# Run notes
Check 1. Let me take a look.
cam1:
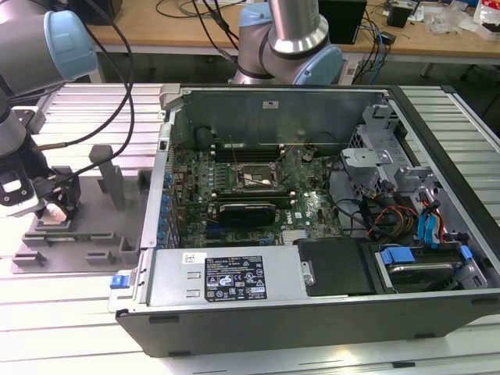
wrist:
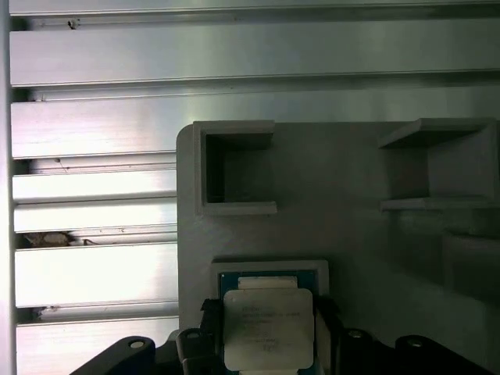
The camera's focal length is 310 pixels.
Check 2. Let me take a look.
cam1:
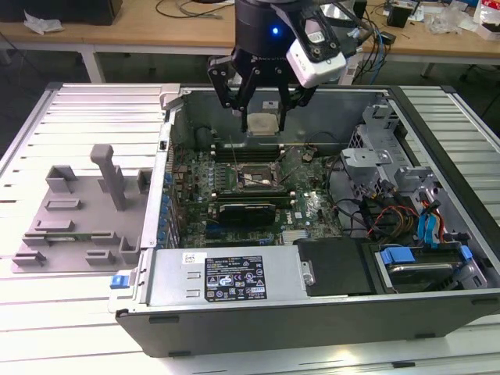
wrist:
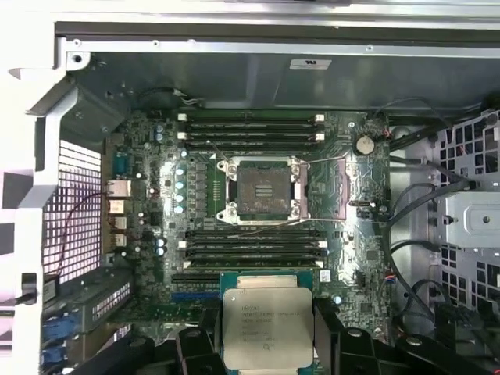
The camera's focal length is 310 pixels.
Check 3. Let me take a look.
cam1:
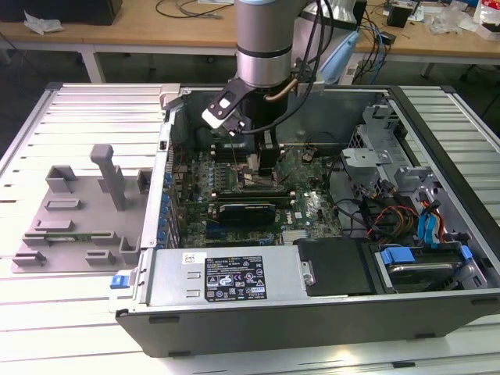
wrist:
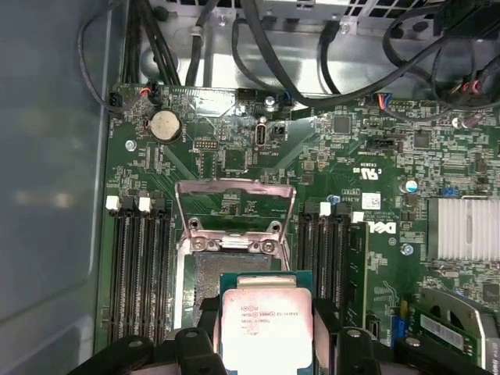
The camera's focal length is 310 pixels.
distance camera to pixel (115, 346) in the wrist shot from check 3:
9.9 centimeters.
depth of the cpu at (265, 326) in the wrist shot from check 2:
14.2 centimeters.
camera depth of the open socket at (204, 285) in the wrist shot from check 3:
20.7 centimeters.
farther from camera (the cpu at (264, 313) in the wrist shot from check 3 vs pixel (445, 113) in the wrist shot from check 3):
Pixel (445, 113) in the wrist shot from check 3.
